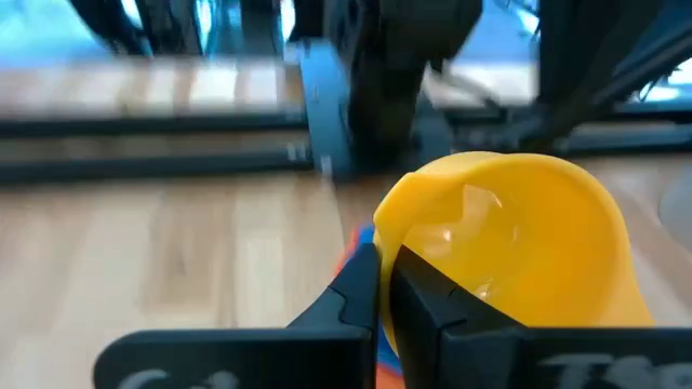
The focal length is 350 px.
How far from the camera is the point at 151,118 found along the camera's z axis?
307mm

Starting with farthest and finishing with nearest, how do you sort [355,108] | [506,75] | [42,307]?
[506,75], [355,108], [42,307]

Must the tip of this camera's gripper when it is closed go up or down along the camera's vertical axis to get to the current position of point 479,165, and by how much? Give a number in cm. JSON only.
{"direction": "up", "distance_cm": 2.8}

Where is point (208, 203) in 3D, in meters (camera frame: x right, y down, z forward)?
(-0.110, 0.004, 0.274)

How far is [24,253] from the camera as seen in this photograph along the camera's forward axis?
23.0 centimetres

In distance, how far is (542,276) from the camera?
11.6cm

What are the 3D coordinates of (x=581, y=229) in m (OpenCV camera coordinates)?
(0.071, 0.009, 0.107)

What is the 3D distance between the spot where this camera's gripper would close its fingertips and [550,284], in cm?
5.7

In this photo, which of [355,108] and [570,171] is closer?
[570,171]

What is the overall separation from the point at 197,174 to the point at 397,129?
16.6cm

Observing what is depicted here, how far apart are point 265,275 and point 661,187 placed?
37.2 cm

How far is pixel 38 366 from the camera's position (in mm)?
184

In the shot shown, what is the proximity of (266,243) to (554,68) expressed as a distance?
0.20 metres

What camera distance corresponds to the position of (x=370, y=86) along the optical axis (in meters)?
0.25

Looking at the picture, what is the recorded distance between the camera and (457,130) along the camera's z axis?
13.11 inches

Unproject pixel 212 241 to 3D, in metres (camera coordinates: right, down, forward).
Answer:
(-0.097, 0.031, 0.249)

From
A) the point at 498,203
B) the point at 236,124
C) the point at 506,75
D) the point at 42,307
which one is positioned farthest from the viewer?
the point at 506,75

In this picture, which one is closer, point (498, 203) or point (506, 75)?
point (498, 203)

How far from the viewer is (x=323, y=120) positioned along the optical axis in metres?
0.31

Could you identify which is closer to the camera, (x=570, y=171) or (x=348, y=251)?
(x=570, y=171)

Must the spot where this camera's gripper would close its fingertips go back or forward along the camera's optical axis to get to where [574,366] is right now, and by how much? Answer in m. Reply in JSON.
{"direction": "back", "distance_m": 0.074}

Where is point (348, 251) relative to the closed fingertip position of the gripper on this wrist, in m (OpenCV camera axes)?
(-0.010, 0.019, 0.144)

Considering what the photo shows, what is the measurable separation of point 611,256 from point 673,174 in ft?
1.13

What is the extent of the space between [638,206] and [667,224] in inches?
0.98

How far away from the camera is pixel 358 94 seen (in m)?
0.27

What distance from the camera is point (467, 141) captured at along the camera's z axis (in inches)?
12.32

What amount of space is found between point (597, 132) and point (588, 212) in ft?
1.06
